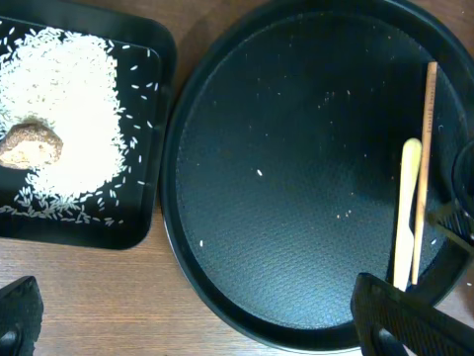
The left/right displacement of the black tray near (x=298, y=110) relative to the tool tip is 3.9 inches to the right.
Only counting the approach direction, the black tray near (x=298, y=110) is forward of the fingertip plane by 9.8 inches.
